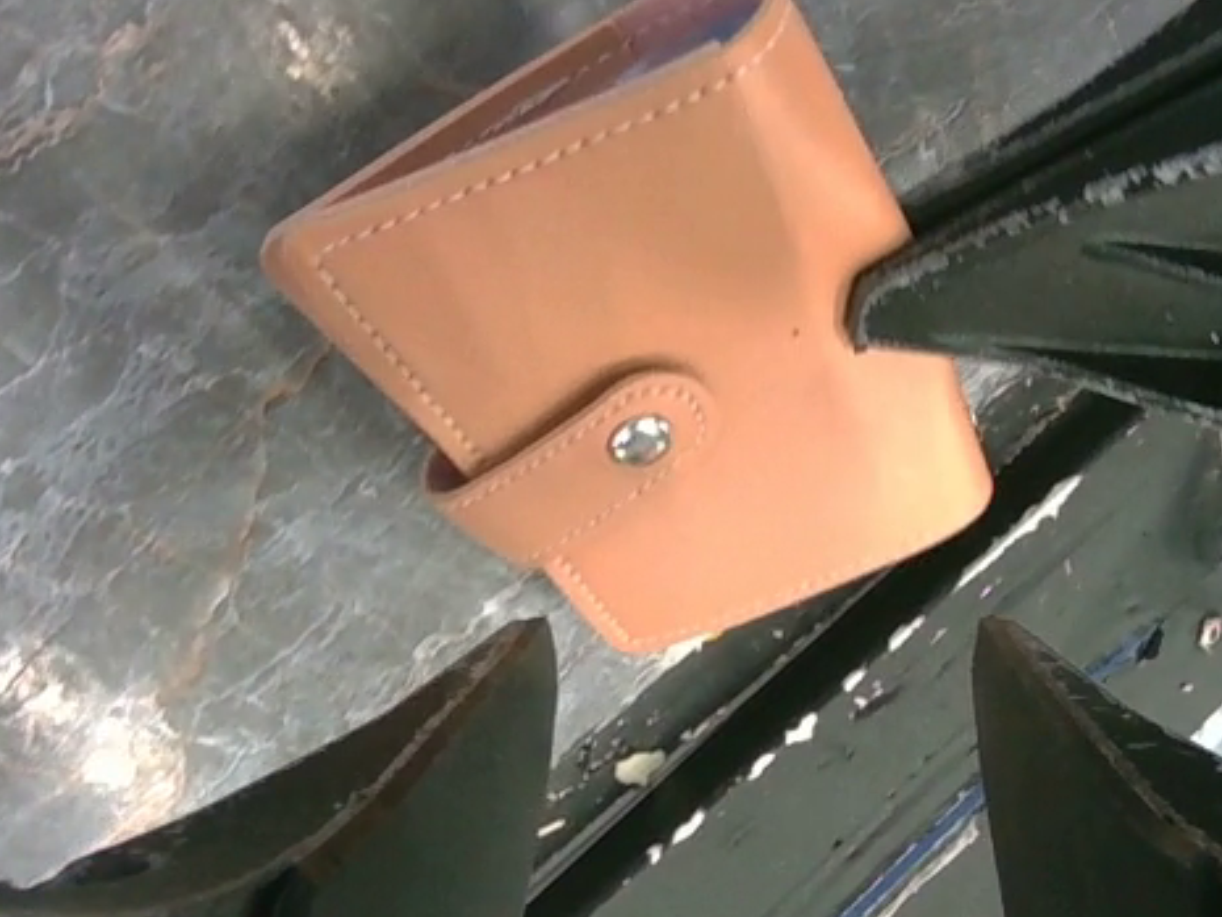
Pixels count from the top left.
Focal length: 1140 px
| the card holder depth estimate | 15 cm |
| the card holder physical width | 8 cm |
